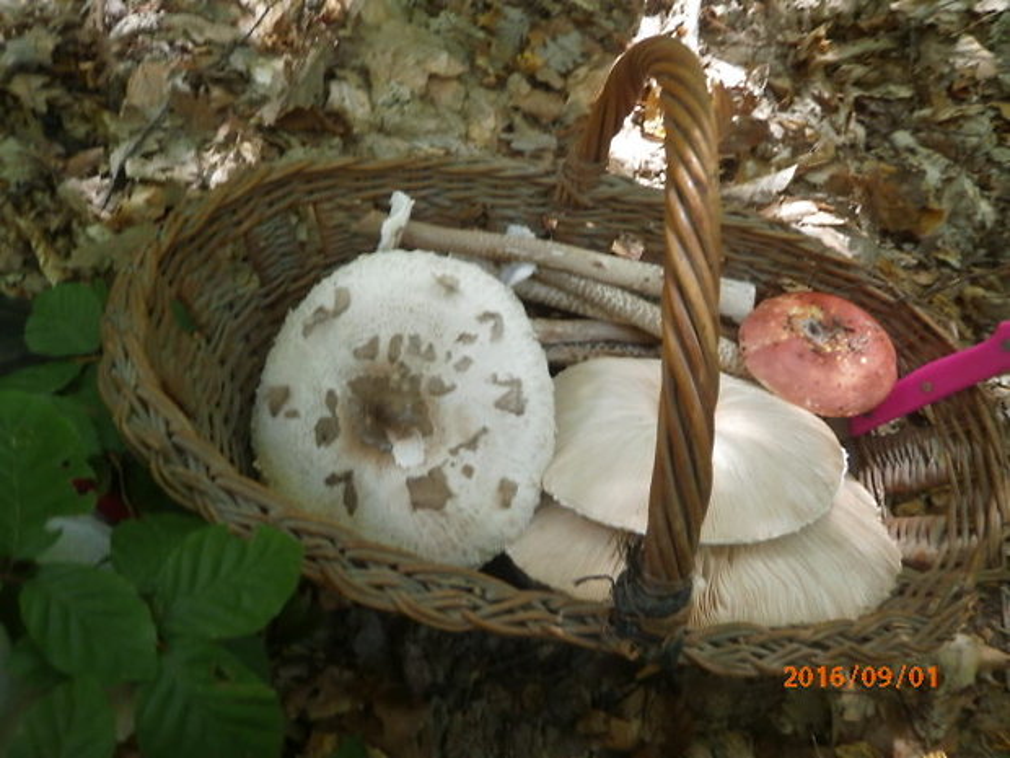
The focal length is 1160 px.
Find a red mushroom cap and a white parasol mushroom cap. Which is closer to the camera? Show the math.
Red mushroom cap: pixel (820, 352), depth ≈ 66.7 cm
White parasol mushroom cap: pixel (737, 571), depth ≈ 58.1 cm
Comparison: 58.1 < 66.7
Closer: white parasol mushroom cap
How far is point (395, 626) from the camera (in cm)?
63.7
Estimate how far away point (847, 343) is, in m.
0.670
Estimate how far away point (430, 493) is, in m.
0.588
